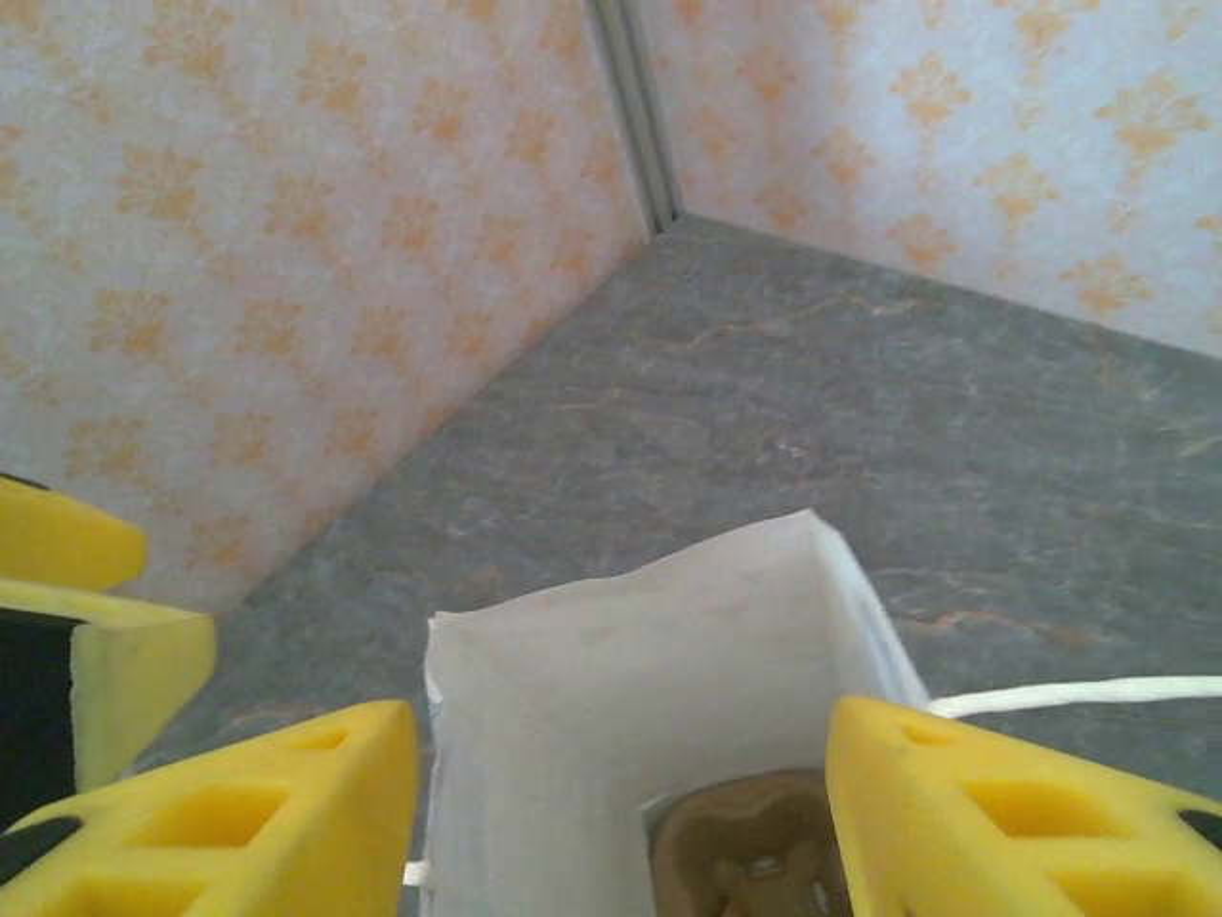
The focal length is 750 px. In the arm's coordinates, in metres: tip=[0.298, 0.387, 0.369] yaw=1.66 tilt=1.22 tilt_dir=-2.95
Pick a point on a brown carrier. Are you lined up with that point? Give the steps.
Brown carrier: at (755, 851)
Spot straight below the gripper: below the picture
Offset right in the picture ≈ -0.021 m
Offset up in the picture ≈ 0.071 m
Picture right, in the arm's axes = (cos(yaw), sin(yaw)) = (cos(1.66), sin(1.66)) = (-0.089, 0.996)
Picture up, in the arm's axes = (-sin(yaw), cos(yaw)) = (-0.996, -0.089)
Move = offset right × picture right + offset up × picture up = -0.021 × (-0.089, 0.996) + 0.071 × (-0.996, -0.089) = (-0.069, -0.027) m
Goal = tip + move = (0.298, 0.387) + (-0.069, -0.027) = (0.229, 0.360) m
Length of the move = √((-0.069)² + (-0.027)²) = 0.074 m
Lined up (within 0.02 m)? 0.074 ≥ 0.02, so no
